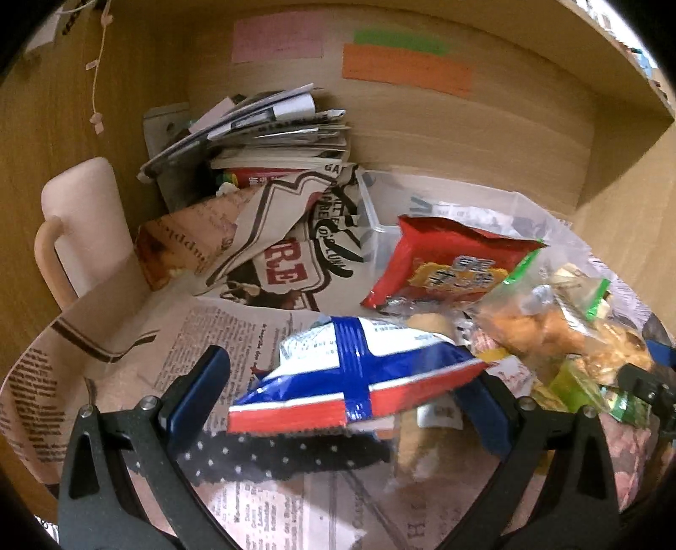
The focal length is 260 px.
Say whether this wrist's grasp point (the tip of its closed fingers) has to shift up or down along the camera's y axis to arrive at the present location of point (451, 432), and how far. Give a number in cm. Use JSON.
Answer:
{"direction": "down", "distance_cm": 3.6}

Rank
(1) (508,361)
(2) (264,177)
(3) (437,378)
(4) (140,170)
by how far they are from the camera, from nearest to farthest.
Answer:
(3) (437,378) → (1) (508,361) → (4) (140,170) → (2) (264,177)

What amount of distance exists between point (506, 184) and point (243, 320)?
0.466 meters

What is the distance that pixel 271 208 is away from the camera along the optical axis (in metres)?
0.270

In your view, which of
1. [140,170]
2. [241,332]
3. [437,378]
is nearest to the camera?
[437,378]

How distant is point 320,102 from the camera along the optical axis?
330mm

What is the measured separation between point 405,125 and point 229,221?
29.2 centimetres

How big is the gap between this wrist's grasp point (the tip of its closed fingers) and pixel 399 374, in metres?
0.051

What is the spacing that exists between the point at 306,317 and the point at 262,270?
76mm

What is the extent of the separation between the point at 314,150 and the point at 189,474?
323mm

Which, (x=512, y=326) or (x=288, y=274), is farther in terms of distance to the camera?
(x=288, y=274)

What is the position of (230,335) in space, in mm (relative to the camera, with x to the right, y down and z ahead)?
(-78, 44, 171)

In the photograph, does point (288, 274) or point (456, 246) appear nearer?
point (456, 246)

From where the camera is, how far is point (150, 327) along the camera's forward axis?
169 millimetres

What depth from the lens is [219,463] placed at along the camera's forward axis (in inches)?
3.88

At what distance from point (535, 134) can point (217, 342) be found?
0.546 meters

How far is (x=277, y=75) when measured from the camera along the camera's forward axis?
0.301 meters

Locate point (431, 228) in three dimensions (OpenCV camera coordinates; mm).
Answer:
(44, -22, 118)

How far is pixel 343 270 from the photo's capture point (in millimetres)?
252

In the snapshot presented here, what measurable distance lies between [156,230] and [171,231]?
0.074 feet

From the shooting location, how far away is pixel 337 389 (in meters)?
0.081

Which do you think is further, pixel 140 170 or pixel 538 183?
pixel 538 183

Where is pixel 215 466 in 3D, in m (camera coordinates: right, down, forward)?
(-0.064, 0.100, 0.097)

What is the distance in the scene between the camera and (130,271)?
18.8cm

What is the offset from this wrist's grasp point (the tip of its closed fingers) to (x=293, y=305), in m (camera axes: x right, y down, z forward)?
(-0.036, -0.010, 0.077)

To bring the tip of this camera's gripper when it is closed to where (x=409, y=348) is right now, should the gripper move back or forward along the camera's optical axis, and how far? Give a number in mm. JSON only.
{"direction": "back", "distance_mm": 37}

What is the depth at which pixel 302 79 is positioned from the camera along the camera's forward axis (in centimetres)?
30.7
